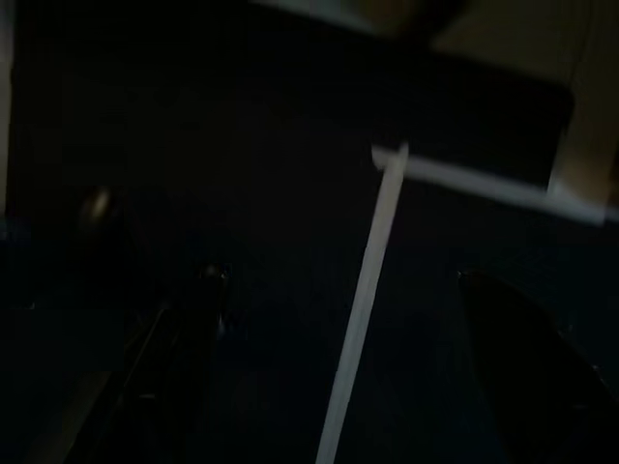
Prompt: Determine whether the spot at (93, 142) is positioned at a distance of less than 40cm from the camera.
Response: No.

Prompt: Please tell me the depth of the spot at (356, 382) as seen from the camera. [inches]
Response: 28.8

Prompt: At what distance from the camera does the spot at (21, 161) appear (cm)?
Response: 63.8

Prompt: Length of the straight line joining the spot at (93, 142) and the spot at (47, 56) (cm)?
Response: 15.1

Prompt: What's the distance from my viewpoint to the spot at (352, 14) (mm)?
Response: 665

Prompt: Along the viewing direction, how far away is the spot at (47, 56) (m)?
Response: 0.629

